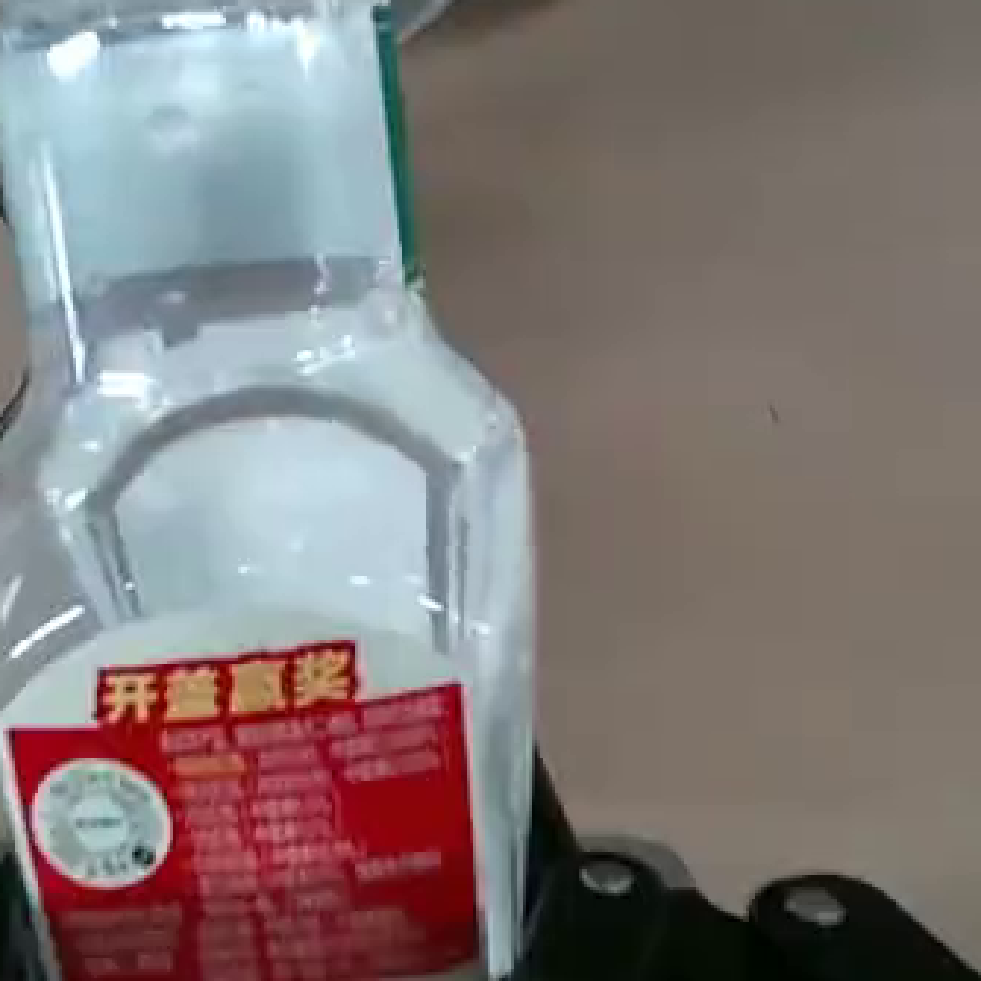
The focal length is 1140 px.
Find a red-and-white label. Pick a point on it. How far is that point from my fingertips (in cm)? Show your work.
Where the fingertips would meet: pixel (320, 762), depth ~ 15.6 cm
Red-and-white label: pixel (245, 826), depth ~ 10.2 cm
Forward = object depth - fingertip depth = 10.2 - 15.6 = -5.4 cm
Right of the fingertips ~ -0.4 cm
Down from the fingertips ~ -1.3 cm
Total distance = sqrt(forward**2 + right**2 + down**2) = sqrt((-5.4)**2 + (-0.4)**2 + (-1.3)**2) = 5.6 cm
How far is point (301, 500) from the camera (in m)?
0.103
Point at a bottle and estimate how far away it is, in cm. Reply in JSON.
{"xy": [251, 606], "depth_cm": 10.0}
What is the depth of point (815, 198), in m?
0.481
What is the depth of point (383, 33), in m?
0.113
